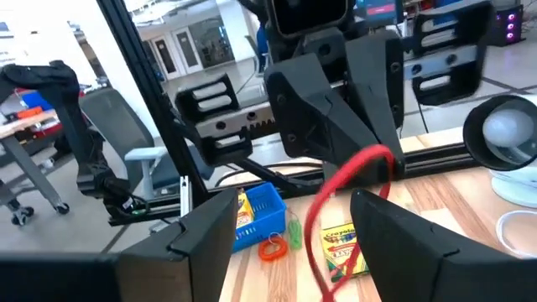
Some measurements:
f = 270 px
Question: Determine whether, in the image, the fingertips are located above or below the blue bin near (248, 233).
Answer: Above

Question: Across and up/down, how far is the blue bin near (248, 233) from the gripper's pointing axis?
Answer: Left by 1.9 inches, then down by 10.2 inches

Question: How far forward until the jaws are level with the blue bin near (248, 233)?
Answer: 12.6 inches

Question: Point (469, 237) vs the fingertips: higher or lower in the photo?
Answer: Lower

